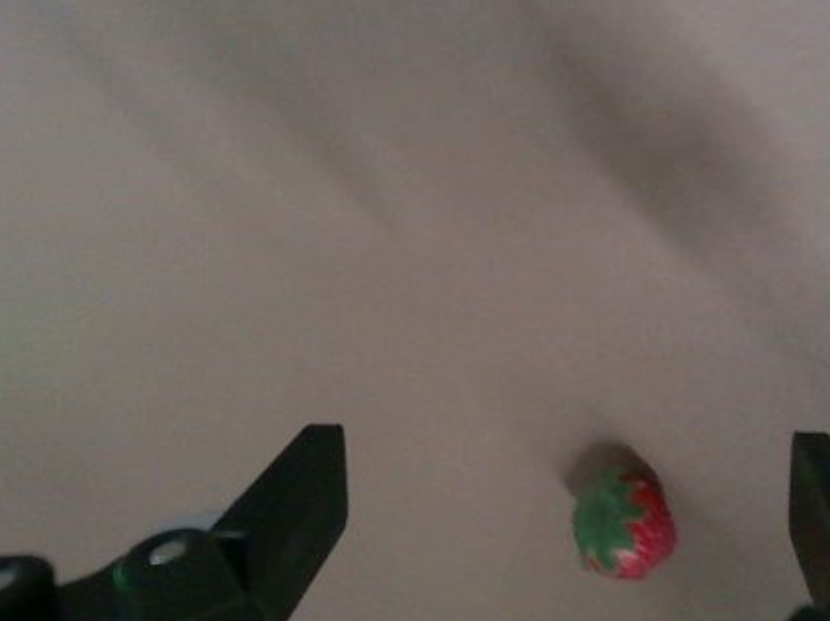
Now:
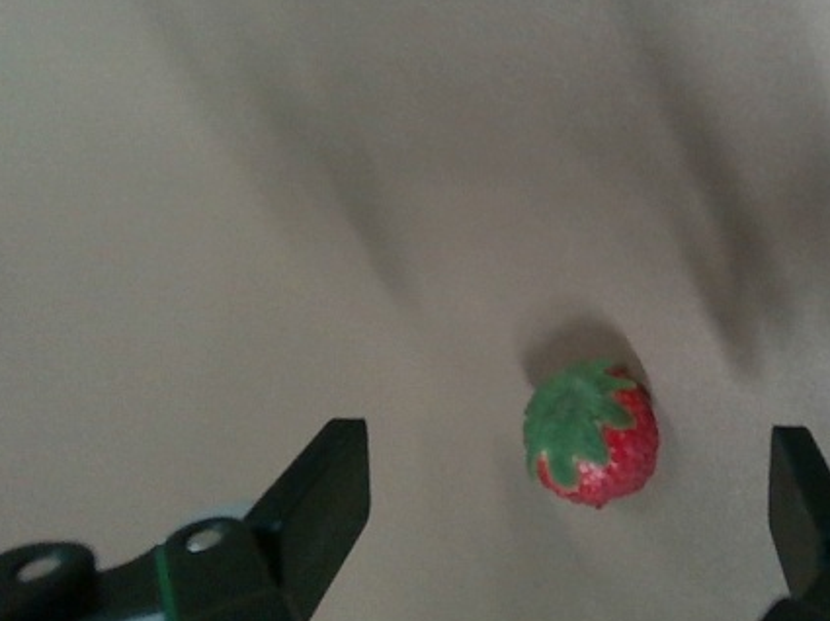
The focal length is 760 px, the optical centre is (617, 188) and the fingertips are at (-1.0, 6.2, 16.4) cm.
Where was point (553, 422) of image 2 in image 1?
[593, 528]
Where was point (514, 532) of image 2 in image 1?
[586, 610]
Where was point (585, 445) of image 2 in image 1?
[617, 539]
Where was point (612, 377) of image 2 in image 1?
[625, 483]
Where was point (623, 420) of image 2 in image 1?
[640, 514]
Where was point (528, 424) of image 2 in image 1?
[576, 531]
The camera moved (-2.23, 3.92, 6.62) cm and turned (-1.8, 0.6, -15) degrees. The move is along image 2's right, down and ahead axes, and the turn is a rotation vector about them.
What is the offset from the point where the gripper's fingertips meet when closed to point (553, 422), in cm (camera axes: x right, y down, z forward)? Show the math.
Match in image 1: (593, 528)
Lens distortion: small
With the camera's turn undone = (593, 528) rotated by (1.8, -0.6, 15) degrees = (502, 482)
Disparity in y = 482 - 422 = 60 px
Pixels from centre = 482 - 188 = 294 px
Depth = (focal length * move down - pixels from centre * move ahead) / disparity = (760 * 3.92 - 294 * 6.62) / 60 = (2979.2 - 1946.28) / 60 = 1032.92 / 60 = 17.2 cm
Right of the camera = (x - centre x) * depth / focal length = (553 - 617) * 17.2 / 760 = -1.4 cm
Down from the camera = (y - centre y) * depth / focal length = (422 - 188) * 17.2 / 760 = 5.3 cm
From the fingertips = (right, down, depth) - fingertips = (-1.4, 5.3, 17.2) - (-1.0, 6.2, 16.4) = (-0.4, -0.9, 0.8) cm
Would the fingertips close on that exact spot? maybe
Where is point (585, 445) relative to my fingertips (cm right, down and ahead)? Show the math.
Match in image 1: (617, 539)
Lens distortion: small
With the camera's turn undone = (617, 539) rotated by (1.8, -0.6, 15) degrees = (523, 498)
Disparity in x = 523 - 585 = -62 px
Pixels from centre = 523 - 617 = -94 px
Depth = (focal length * move right - pixels from centre * move ahead) / disparity = (760 * (-2.23) - (-94) * 6.62) / (-62) = (-1694.8 - (-622.28)) / (-62) = -1072.52 / (-62) = 17.3 cm
Right of the camera = (x - centre x) * depth / focal length = (585 - 617) * 17.3 / 760 = -0.7 cm
Down from the camera = (y - centre y) * depth / focal length = (445 - 188) * 17.3 / 760 = 5.9 cm
From the fingertips = (right, down, depth) - fingertips = (-0.7, 5.9, 17.3) - (-1.0, 6.2, 16.4) = (0.3, -0.3, 0.9) cm
Would the fingertips close on that exact spot? maybe
